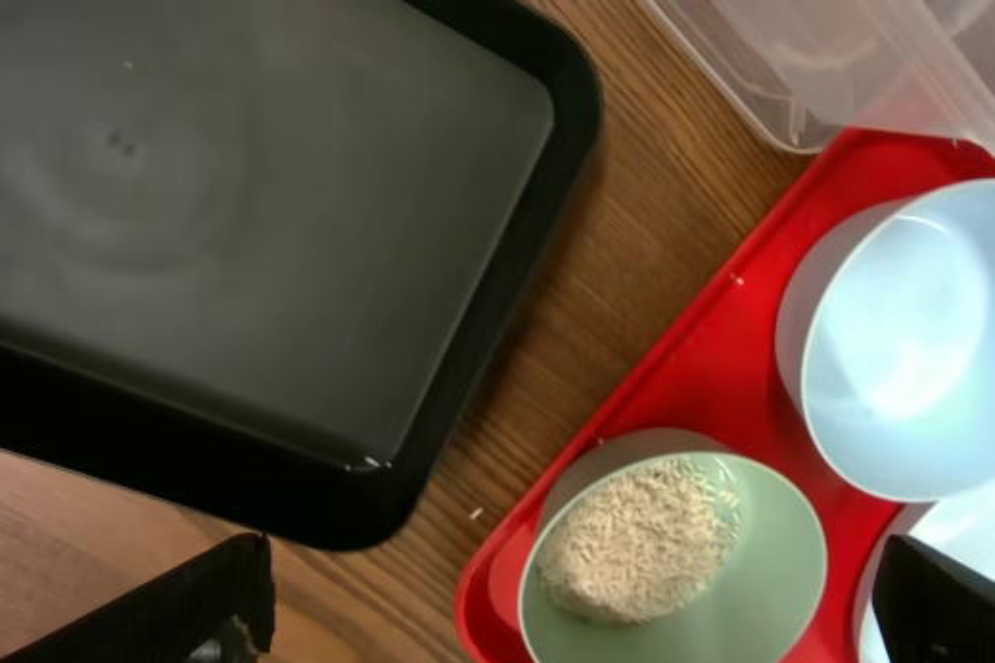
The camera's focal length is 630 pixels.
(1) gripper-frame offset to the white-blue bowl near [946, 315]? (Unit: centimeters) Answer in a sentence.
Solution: Move the gripper 15.6cm to the right, 3.1cm down and 17.2cm forward.
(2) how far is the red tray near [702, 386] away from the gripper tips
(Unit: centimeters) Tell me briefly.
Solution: roughly 17.2cm
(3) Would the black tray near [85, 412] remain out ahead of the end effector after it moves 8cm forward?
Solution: yes
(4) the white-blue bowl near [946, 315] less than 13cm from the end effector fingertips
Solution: no
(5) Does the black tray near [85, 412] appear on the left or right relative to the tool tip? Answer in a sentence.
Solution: It's left for the black tray near [85, 412].
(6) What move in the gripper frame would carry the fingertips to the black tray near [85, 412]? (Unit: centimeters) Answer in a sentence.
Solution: In gripper coordinates, the offset from the fingertips to the black tray near [85, 412] is 17.1cm to the left, 4.2cm down and 11.0cm forward.
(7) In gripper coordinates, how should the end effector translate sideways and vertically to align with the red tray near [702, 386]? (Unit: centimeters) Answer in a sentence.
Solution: Aligning the claw with the red tray near [702, 386] in the end effector's frame takes 5.2cm to the right and 5.6cm down.
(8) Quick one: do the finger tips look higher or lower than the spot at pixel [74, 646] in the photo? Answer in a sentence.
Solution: The finger tips are higher in the photo.
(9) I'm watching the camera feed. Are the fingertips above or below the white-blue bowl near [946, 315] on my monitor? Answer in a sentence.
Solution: The fingertips appear below the white-blue bowl near [946, 315] in the image.
